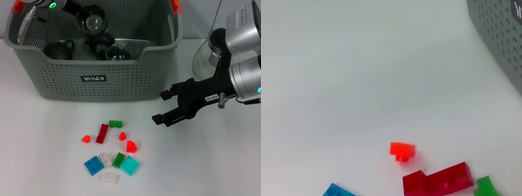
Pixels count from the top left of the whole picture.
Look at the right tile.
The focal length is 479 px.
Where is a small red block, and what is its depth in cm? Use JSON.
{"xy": [402, 150], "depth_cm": 37.1}
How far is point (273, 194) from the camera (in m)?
0.383
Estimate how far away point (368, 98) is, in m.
0.433
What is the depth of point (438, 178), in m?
0.351
